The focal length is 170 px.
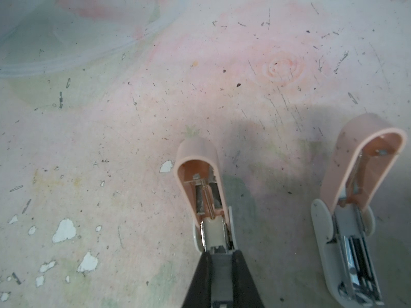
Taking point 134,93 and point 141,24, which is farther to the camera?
point 141,24

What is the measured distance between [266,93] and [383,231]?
0.449 feet

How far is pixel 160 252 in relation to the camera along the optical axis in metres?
0.14

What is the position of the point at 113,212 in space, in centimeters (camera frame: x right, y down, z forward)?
(-7.8, 4.7, 15.4)

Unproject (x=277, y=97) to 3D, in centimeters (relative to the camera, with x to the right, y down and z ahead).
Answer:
(6.8, -4.9, 15.8)

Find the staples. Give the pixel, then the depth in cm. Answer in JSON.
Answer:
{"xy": [221, 277], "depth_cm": 8.1}

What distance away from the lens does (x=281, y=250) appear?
12.2cm

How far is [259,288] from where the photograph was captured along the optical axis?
117 mm

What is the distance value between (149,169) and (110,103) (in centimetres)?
8.4

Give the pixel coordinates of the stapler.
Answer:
(198,154)

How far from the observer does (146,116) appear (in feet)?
0.58

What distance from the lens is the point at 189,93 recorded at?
0.582ft

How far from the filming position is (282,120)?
0.496 ft

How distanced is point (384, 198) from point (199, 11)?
0.25m

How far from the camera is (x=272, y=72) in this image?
167mm

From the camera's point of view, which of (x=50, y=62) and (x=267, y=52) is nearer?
(x=267, y=52)

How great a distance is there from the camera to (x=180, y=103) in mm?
176

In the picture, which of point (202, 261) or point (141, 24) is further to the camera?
point (141, 24)

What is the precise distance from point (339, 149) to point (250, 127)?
0.08 meters
